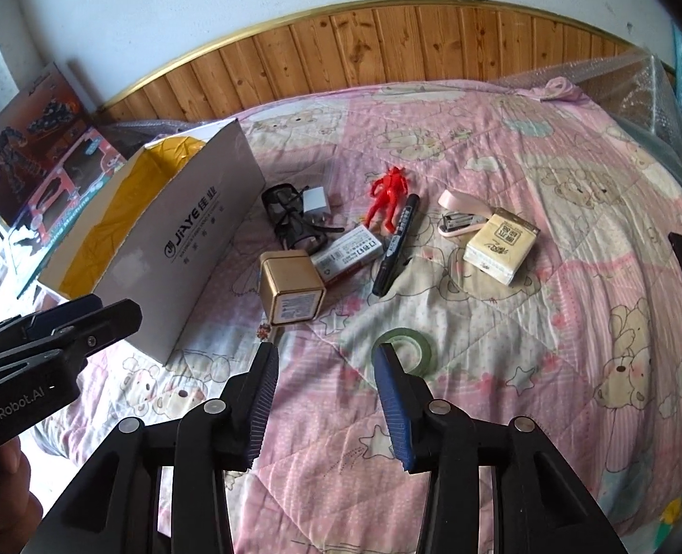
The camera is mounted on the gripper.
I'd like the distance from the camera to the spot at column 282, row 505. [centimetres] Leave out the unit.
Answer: 17
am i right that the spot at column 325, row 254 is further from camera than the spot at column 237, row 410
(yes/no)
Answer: Yes
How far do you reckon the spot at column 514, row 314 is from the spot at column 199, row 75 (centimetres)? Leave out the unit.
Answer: 82
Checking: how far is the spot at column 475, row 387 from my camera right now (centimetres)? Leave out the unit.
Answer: 20
